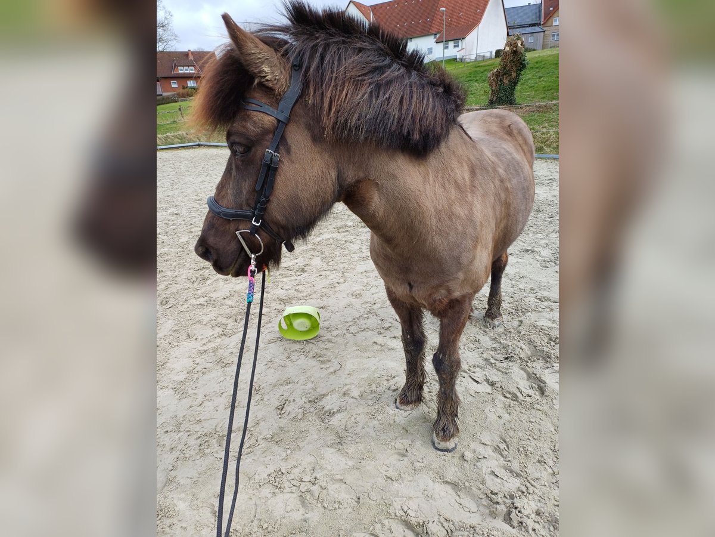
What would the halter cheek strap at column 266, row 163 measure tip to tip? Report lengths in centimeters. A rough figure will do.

~42 centimeters

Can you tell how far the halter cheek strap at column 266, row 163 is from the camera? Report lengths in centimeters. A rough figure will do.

~112 centimeters

